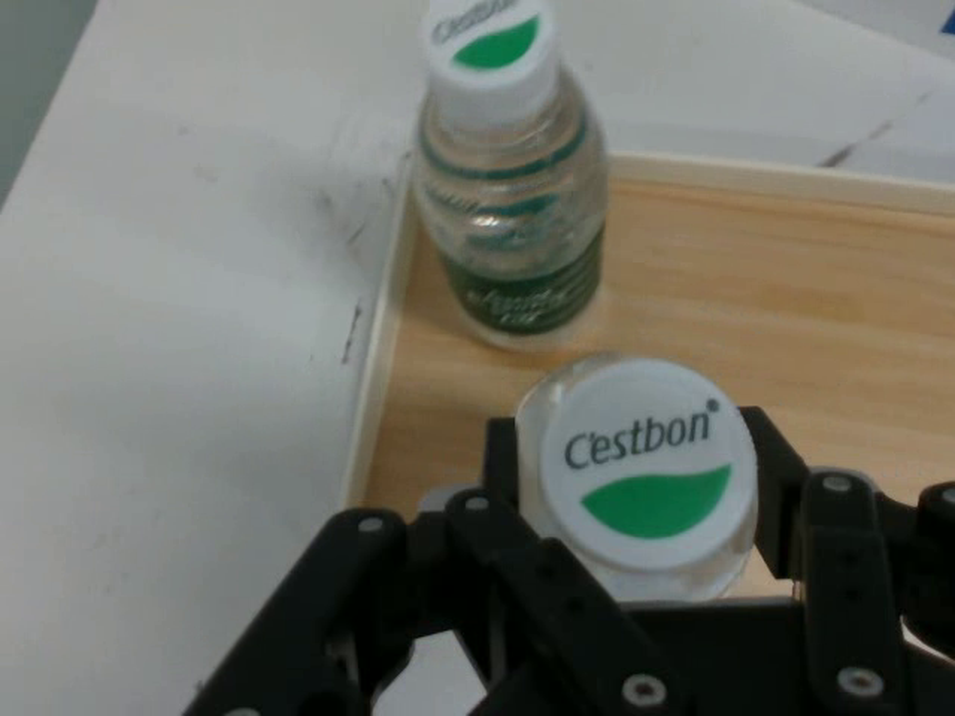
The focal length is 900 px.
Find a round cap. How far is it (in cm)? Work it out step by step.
Pixel: (646, 461)
Edges: (540, 465), (755, 465)
Apparent span = 755 - 540 = 215 px
Physical span ≈ 3.9 cm
Distance from the camera = focal length × physical span / apparent span = 900 × 3.9 / 215 = 16.3 cm
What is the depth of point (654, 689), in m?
0.094
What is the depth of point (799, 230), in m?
0.389
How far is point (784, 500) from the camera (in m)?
0.162
